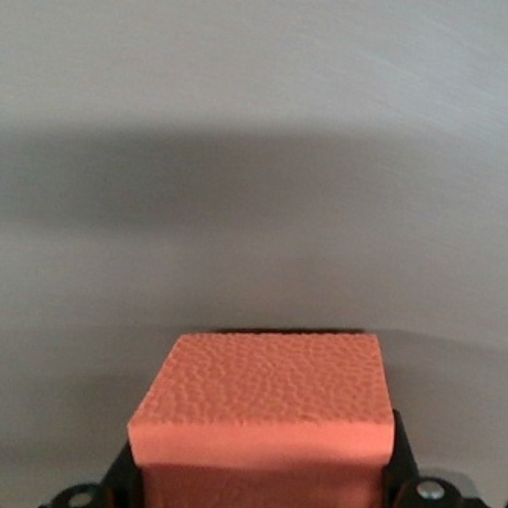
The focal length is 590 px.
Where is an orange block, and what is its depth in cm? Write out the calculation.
Position in the image: (263, 431)
Endpoints: (140, 466), (382, 466)
Span in the image = 382 - 140 = 242 px
True span ≈ 5.3 cm
Distance = focal length × true span / span in the image = 590 × 5.3 / 242 = 12.9 cm
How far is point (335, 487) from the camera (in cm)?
12.9
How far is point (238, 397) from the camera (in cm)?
13.6
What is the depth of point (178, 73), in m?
0.16
